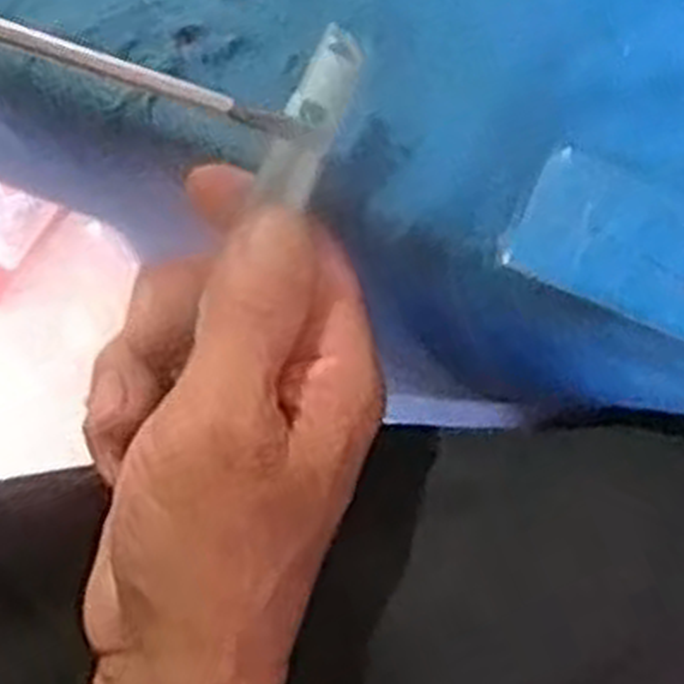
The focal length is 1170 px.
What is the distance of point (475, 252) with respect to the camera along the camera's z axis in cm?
34.2

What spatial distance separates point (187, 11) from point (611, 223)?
0.150 meters

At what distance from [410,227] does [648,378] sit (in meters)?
0.085

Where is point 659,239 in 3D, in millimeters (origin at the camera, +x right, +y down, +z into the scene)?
(94, -30, 337)

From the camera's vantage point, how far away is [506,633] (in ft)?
1.089

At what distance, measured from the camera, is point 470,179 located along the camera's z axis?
0.346 metres

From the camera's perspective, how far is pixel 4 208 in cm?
94.2

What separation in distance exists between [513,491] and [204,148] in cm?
14.0

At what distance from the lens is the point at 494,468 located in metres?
0.353

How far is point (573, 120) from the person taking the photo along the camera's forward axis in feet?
1.128

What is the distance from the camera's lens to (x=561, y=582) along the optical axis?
13.10 inches

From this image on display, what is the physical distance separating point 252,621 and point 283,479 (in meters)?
0.035

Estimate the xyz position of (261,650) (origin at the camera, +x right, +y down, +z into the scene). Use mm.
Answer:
(-19, 76, 315)

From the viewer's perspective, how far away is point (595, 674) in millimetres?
325

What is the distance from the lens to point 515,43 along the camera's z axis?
1.159 ft

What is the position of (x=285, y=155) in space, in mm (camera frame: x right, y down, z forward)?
(-16, -54, 336)

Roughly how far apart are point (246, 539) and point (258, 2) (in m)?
0.168
